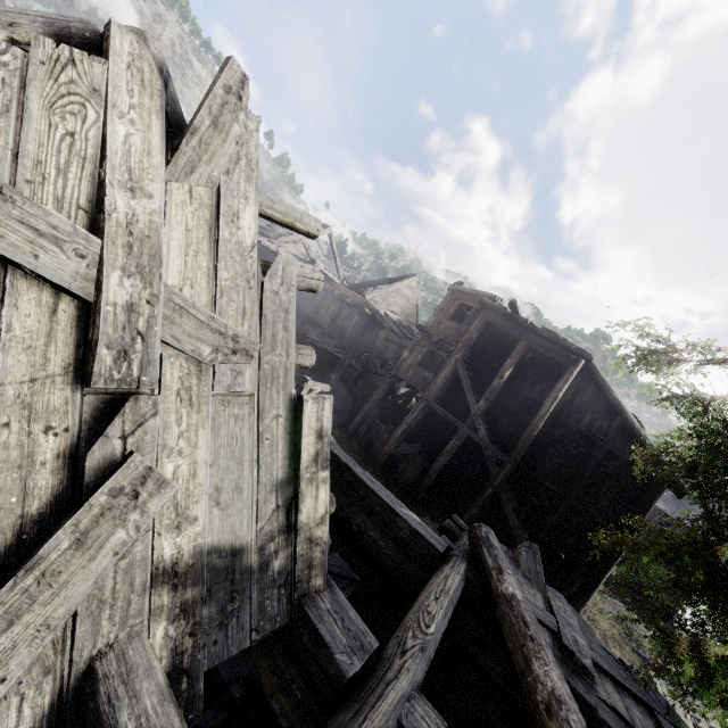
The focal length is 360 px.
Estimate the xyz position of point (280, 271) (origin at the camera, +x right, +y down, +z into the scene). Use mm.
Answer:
(-773, -858, 3367)

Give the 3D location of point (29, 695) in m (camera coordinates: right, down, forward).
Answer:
(-1.78, 1.76, 1.93)

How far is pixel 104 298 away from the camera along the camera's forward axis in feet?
7.35

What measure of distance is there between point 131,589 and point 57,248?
83.1 inches

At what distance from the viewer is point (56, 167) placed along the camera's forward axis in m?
2.20

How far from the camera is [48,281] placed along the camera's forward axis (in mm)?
2104

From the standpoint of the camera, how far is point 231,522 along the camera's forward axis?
286 cm

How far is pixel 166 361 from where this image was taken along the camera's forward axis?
8.40 feet

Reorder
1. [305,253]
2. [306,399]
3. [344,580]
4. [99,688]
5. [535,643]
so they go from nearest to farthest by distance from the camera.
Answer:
[99,688], [306,399], [535,643], [344,580], [305,253]

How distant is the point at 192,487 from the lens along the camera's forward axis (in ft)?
8.66

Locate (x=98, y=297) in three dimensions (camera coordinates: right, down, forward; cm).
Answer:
(-163, -41, 224)

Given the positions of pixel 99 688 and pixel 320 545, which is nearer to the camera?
pixel 99 688

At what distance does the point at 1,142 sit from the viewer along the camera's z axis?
6.68 ft

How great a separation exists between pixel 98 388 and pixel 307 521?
2.03 m

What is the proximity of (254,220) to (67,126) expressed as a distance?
1.32 metres

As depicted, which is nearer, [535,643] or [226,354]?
[226,354]

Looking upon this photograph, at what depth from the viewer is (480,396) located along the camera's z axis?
62.0 feet

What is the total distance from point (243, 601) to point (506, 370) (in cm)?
1556

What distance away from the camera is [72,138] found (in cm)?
227

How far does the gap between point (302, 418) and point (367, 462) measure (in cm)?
1547

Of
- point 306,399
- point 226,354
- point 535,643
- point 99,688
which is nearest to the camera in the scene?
point 99,688

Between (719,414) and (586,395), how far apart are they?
9074 millimetres
